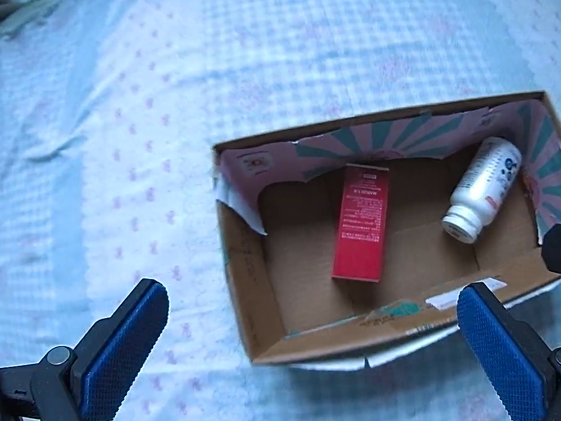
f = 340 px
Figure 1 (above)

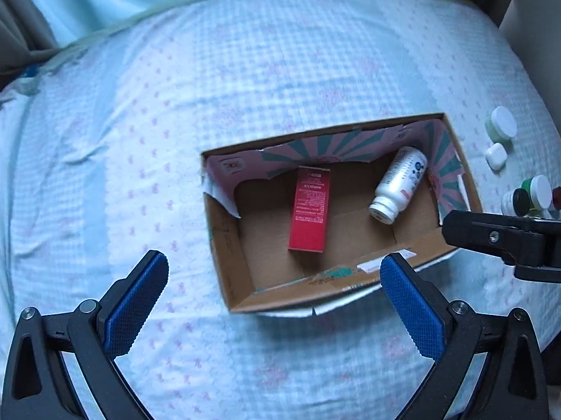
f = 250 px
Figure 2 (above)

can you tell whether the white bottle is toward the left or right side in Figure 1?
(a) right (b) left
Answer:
a
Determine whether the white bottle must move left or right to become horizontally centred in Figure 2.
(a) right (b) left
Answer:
b
